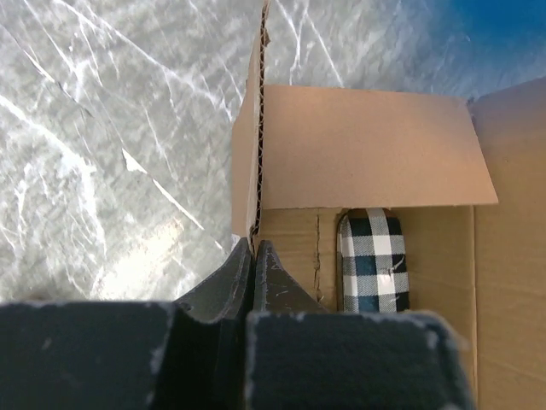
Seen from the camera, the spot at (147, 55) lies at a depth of 0.300 m.
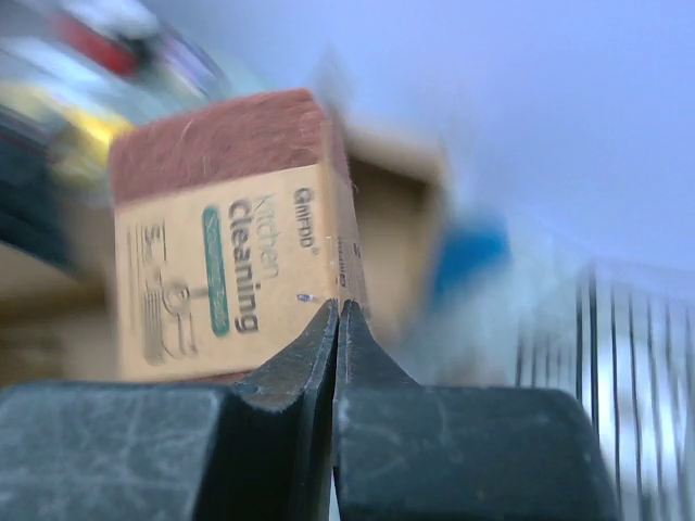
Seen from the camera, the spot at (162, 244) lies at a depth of 0.180 m.
